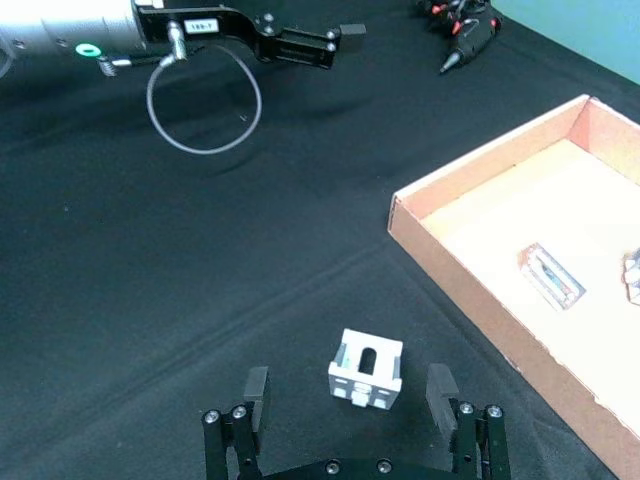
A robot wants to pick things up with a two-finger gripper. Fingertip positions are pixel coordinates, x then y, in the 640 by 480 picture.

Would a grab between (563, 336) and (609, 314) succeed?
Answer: No

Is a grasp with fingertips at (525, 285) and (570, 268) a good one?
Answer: Yes

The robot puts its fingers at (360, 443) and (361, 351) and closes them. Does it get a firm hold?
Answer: Yes

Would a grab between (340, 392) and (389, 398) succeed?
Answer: No

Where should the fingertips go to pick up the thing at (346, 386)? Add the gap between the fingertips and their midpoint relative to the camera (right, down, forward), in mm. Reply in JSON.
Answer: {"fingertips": [[354, 423], [365, 370]], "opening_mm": 28, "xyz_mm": [22, 83, 211]}

